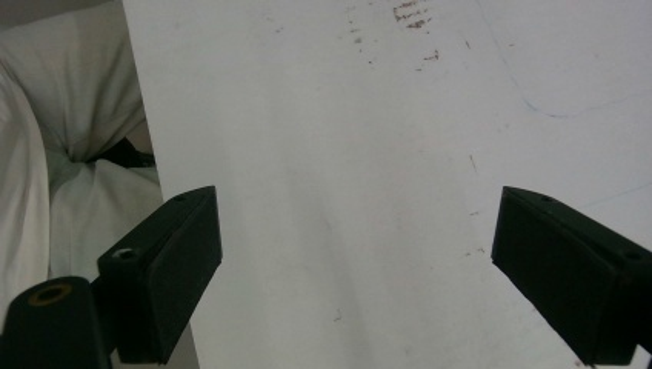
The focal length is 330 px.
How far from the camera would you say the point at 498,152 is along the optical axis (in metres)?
0.261

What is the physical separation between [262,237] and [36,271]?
0.260 meters

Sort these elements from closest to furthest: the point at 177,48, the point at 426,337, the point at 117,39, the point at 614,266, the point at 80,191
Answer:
1. the point at 614,266
2. the point at 426,337
3. the point at 177,48
4. the point at 80,191
5. the point at 117,39

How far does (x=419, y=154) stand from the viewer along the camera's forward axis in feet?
0.849

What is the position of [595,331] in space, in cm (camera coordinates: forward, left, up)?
(6.5, -5.3, -2.9)

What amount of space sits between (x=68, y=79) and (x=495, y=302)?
0.510 m

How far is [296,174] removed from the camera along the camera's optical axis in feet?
0.829

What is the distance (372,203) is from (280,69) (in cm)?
13.2

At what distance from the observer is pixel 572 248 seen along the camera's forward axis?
69 millimetres

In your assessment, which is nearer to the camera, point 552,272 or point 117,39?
point 552,272

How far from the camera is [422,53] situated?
0.917 ft

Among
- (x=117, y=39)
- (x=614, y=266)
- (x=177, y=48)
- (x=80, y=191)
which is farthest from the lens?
(x=117, y=39)

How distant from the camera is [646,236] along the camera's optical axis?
0.814 feet

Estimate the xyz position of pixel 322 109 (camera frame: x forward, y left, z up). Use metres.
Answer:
(0.265, 0.002, 0.060)

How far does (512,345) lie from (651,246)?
0.131 metres

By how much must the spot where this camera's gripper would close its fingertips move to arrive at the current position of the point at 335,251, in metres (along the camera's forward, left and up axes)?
(0.128, 0.001, -0.039)

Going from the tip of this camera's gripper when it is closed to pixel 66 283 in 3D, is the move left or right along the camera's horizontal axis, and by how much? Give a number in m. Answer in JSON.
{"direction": "left", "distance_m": 0.058}

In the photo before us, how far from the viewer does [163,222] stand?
7.7 cm

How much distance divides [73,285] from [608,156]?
0.341 meters

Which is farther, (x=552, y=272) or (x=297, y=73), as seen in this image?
(x=297, y=73)

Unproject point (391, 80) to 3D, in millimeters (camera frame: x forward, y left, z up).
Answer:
(273, -55, 86)

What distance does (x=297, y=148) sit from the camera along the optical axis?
10.13 inches

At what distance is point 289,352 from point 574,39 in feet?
1.132

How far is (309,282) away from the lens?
0.771 ft

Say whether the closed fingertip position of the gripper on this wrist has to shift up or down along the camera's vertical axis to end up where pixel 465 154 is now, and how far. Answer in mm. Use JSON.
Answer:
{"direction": "up", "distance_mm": 32}

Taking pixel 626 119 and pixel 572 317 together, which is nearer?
pixel 572 317

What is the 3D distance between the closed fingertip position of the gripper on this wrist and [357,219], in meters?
0.135
